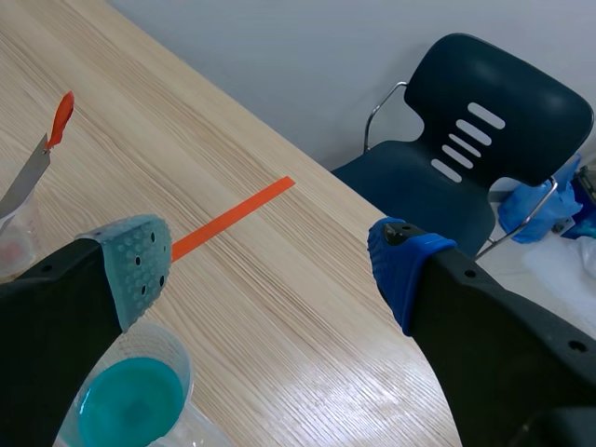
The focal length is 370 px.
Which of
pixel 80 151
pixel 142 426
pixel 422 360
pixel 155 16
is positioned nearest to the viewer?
pixel 142 426

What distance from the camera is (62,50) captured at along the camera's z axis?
1.986ft

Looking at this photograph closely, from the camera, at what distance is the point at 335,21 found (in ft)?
3.066

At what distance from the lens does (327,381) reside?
14.72 inches

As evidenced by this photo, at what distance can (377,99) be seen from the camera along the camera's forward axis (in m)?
1.179

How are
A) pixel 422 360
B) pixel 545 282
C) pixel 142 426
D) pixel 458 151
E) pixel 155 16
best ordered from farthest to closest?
pixel 545 282
pixel 458 151
pixel 155 16
pixel 422 360
pixel 142 426

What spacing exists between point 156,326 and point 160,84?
0.434 m

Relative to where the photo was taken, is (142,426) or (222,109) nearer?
(142,426)

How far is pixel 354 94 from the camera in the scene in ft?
3.741

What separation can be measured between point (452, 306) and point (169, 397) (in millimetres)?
300

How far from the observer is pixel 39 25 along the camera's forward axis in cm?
63.2

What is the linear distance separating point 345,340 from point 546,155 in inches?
33.04

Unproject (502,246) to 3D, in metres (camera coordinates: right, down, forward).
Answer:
(1.025, 0.128, 1.869)

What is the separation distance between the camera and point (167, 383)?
315 mm

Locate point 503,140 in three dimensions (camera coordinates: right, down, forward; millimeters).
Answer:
(553, -226, 1003)

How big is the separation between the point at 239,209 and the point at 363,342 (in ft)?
0.747

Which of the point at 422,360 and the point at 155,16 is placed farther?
the point at 155,16

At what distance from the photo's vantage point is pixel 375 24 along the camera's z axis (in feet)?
3.164

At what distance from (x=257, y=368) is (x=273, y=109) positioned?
2.925 ft

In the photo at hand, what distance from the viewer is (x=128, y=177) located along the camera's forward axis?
1.557ft

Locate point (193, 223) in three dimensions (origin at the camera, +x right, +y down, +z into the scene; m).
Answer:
(-0.138, 0.002, 0.455)

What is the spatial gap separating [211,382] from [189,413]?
0.338ft

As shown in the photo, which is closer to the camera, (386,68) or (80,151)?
(80,151)
